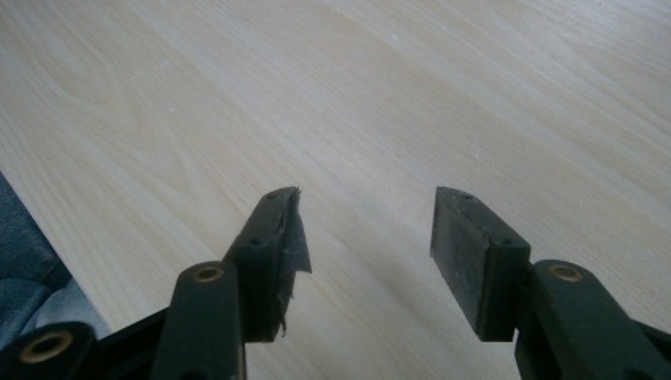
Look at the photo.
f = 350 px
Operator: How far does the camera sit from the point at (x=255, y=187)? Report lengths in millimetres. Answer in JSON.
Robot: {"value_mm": 166}
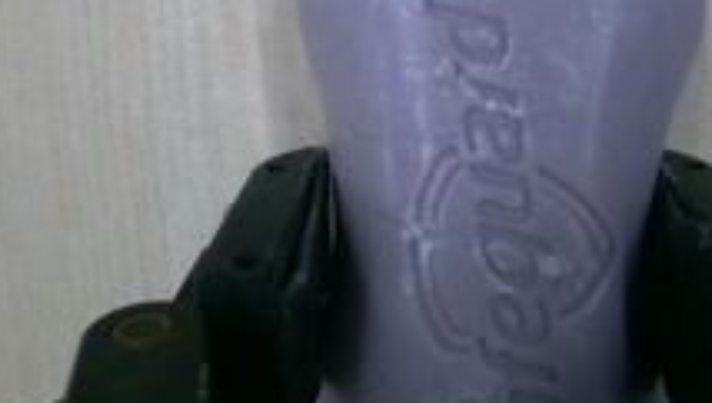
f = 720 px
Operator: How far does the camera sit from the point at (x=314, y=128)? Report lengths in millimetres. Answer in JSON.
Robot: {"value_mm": 116}
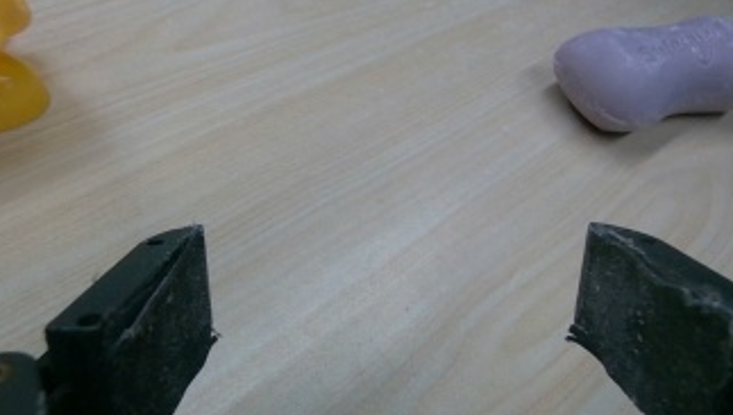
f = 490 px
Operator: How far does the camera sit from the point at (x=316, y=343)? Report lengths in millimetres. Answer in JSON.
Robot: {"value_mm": 140}
